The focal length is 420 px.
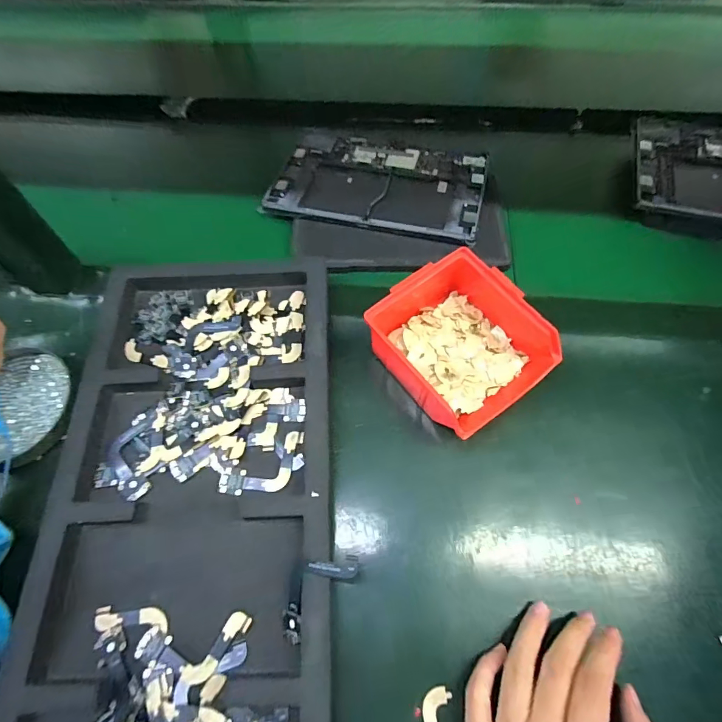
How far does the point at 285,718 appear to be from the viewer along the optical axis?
282mm

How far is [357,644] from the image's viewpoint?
0.321 meters

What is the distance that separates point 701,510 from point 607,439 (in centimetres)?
8.5

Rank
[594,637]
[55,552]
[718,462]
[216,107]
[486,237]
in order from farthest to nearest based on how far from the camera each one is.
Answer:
[216,107] → [486,237] → [718,462] → [55,552] → [594,637]

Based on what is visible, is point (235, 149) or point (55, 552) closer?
point (55, 552)

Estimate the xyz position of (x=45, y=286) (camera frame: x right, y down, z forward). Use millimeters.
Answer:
(-338, -80, 447)

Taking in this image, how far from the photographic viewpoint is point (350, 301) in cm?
44.3

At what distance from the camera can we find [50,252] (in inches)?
16.73

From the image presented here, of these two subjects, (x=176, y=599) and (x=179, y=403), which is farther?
(x=179, y=403)

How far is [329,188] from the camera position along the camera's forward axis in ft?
1.699

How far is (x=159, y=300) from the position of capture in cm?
43.1

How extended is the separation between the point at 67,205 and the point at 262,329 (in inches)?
11.16

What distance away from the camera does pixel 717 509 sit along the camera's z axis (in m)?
0.346

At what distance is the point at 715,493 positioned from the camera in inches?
13.93

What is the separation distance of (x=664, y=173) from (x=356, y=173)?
1.216 ft

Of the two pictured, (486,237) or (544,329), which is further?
(486,237)

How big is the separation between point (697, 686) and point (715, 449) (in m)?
0.187

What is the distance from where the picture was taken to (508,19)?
1072 mm

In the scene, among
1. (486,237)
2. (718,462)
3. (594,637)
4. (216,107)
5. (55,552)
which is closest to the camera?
(594,637)

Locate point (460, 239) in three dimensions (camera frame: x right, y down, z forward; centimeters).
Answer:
(11.1, -13.5, 46.5)

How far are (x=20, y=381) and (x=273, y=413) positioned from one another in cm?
24.9

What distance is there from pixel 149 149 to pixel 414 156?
383 millimetres

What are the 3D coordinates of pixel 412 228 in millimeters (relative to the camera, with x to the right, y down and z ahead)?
(59, -152, 481)
